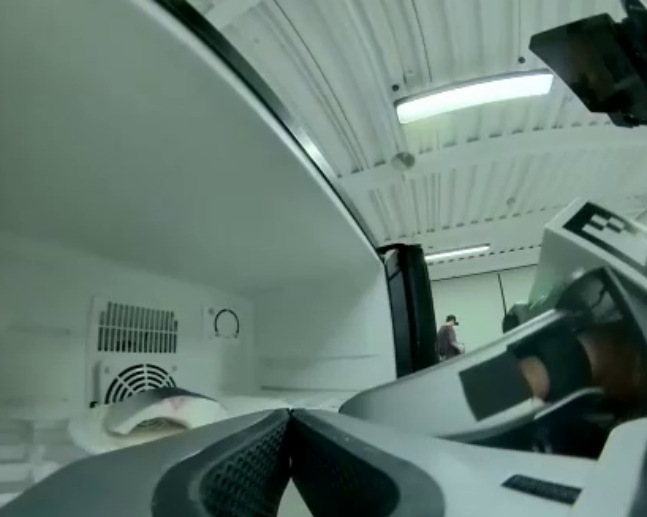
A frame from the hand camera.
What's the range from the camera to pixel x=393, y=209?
3.861 m.

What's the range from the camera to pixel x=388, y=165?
2.877 m.

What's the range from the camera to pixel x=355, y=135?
2.450 m.

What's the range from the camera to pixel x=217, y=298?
0.339 m.

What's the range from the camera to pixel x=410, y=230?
4.551 m.

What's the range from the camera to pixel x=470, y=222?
4.342 m.

